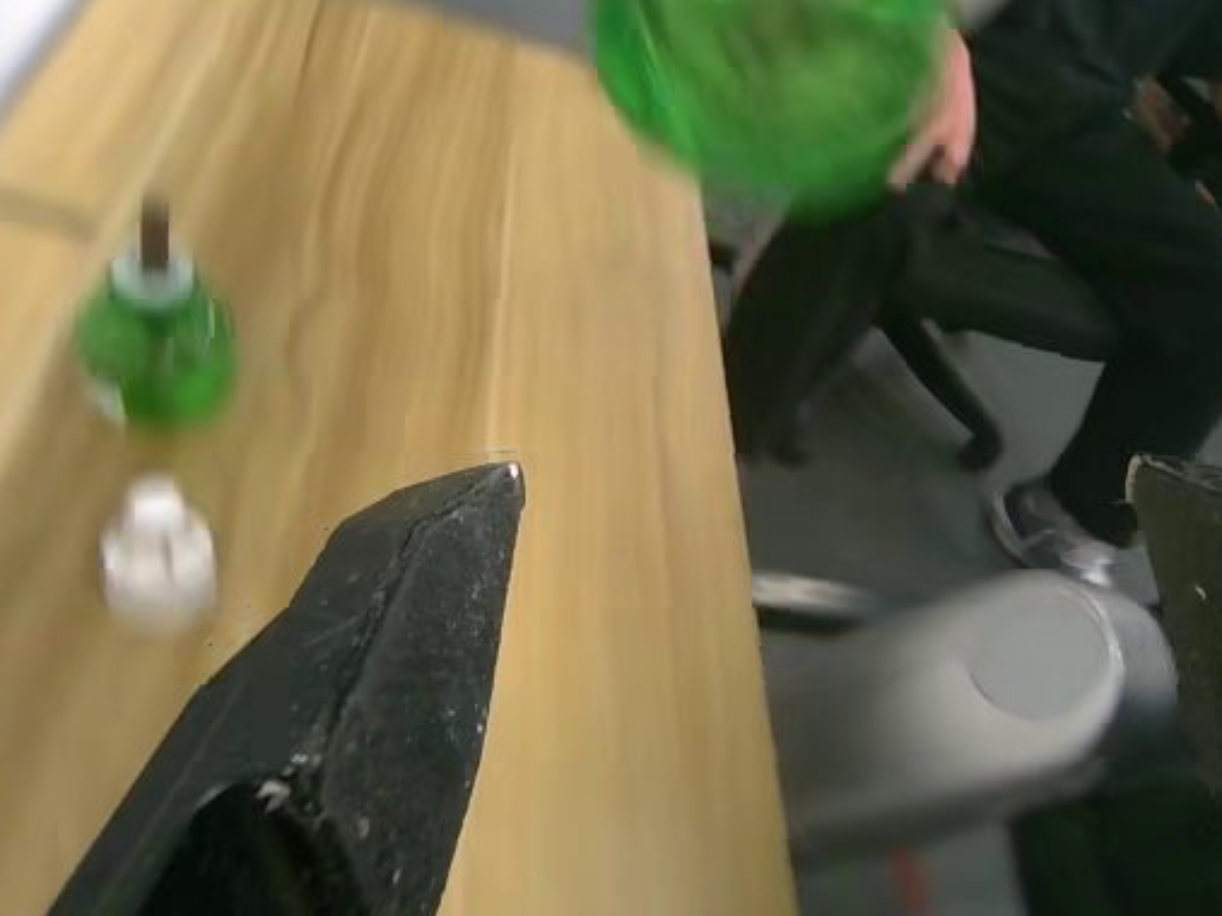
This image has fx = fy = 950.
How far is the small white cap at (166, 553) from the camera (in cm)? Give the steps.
Real size: about 3.1 cm
Edges: (100, 553), (213, 553)
Size in the image = 213 - 100 = 113 px
Depth = focal length * real size / size in the image = 950 * 3.1 / 113 = 26.1 cm
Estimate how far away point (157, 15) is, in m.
0.446
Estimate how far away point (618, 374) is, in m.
0.387
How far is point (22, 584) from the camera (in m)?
0.257
